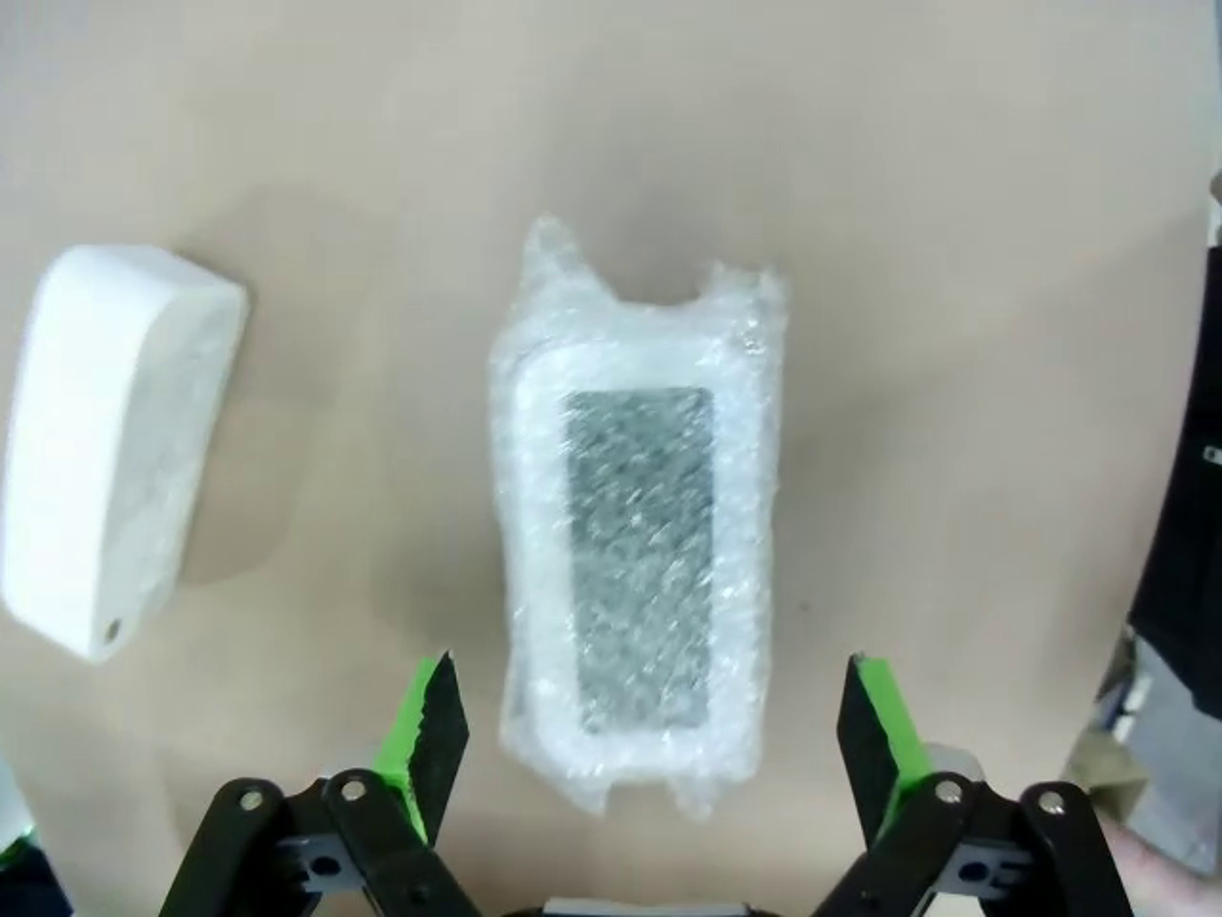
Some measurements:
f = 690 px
Which side of the image is free of the unwrapped clock located at (105, 449), right or left?
=> right
To get the unwrapped clock located at (105, 449) sliding away from the wrapped clock located at (634, 595), which side of it do I hit, left or right, camera view?
=> right
If this photo were flipped upside down, would the unwrapped clock located at (105, 449) appear above the wrapped clock located at (634, 595)?
=> no
